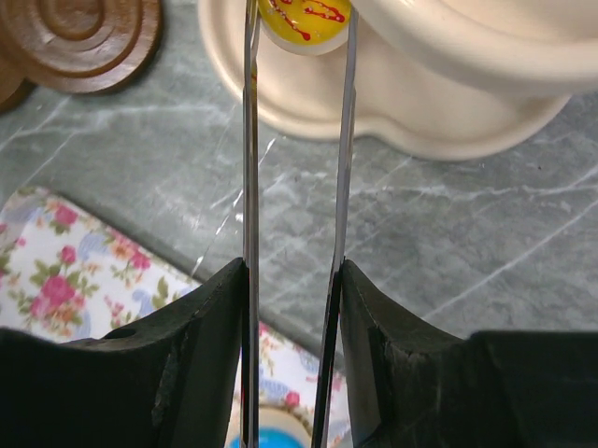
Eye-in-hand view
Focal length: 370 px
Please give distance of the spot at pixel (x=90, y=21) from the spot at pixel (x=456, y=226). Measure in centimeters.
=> The distance is about 28.4 centimeters.
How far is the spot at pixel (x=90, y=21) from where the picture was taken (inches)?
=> That's 9.4 inches.
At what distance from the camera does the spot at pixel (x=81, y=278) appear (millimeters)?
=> I'd say 277 millimeters.
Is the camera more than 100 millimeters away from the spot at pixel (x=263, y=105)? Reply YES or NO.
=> YES
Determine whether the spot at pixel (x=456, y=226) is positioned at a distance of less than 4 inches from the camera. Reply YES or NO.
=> NO
